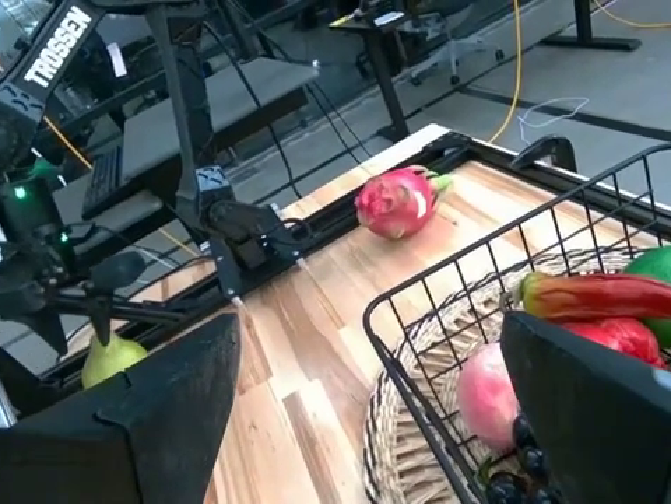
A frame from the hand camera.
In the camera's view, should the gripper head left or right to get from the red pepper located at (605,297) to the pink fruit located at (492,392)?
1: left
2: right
1
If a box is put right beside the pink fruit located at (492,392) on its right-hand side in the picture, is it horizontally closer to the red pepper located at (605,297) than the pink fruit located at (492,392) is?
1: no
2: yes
2
